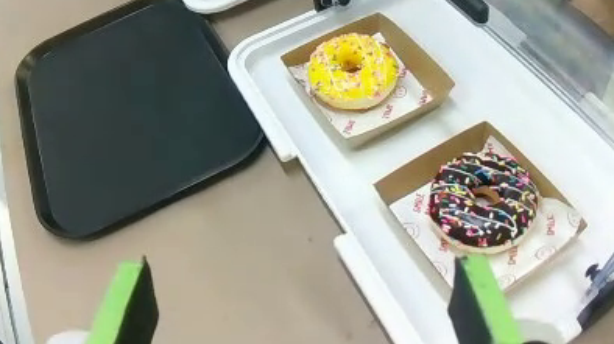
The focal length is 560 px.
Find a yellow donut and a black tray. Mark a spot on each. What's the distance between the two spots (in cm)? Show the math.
Yellow donut: pixel (349, 70), depth ≈ 58.1 cm
Black tray: pixel (133, 109), depth ≈ 63.6 cm
Difference in the image plane ≈ 24.6 cm
Depth difference = 63.6 - 58.1 = 5.5 cm
Straight-line distance = √(difference in the image plane² + depth difference²) = √(24.6² + 5.5²) = 25.2 cm
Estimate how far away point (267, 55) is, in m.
0.637
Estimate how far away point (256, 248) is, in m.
0.490
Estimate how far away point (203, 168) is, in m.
0.559
